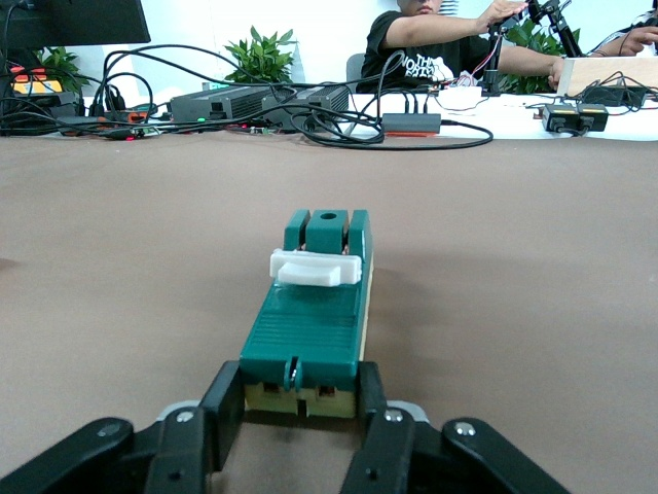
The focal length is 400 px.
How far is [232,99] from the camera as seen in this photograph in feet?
2.313

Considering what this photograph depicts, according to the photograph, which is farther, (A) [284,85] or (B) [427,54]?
(B) [427,54]

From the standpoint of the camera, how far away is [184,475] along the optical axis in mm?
84

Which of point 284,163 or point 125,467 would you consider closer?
point 125,467

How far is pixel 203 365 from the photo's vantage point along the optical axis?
185 millimetres

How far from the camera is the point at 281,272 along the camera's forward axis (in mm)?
168

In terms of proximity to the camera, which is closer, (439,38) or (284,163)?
(284,163)

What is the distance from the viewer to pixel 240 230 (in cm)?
32.1

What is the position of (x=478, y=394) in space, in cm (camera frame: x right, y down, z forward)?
(6.1, 5.9, 16.4)

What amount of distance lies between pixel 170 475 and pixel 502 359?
5.89 inches

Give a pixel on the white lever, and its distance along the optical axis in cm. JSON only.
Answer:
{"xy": [316, 269], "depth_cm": 16.8}

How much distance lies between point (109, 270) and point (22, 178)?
31.1cm

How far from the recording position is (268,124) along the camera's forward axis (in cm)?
66.5

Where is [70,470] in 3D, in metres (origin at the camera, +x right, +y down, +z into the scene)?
(-0.061, 0.051, 0.092)

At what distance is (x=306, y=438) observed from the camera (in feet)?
0.485

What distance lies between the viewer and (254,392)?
0.502 ft

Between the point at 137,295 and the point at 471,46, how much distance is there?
1864 millimetres

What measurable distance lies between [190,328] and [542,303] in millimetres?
192
